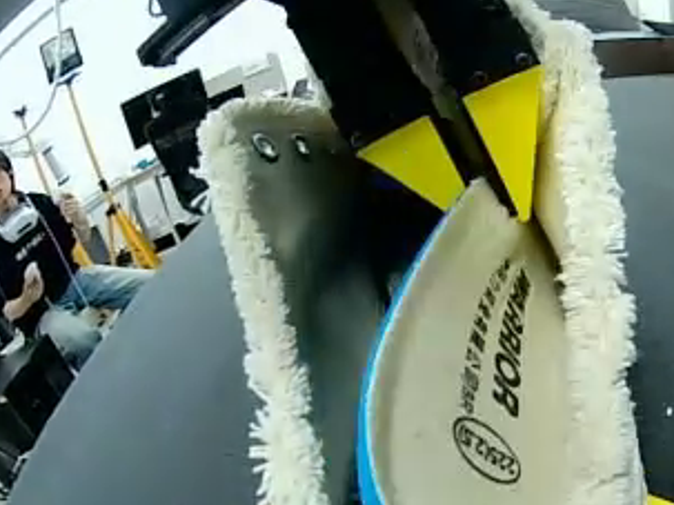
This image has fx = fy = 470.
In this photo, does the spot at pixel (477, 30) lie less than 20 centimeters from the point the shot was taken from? Yes
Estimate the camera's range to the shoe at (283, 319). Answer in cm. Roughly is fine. 10 centimeters
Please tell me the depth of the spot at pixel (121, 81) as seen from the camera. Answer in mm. 3098 millimeters
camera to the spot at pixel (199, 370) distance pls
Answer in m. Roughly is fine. 0.21 meters
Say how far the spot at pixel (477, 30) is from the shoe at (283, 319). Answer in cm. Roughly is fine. 8 centimeters
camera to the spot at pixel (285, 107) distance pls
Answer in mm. 137 millimeters
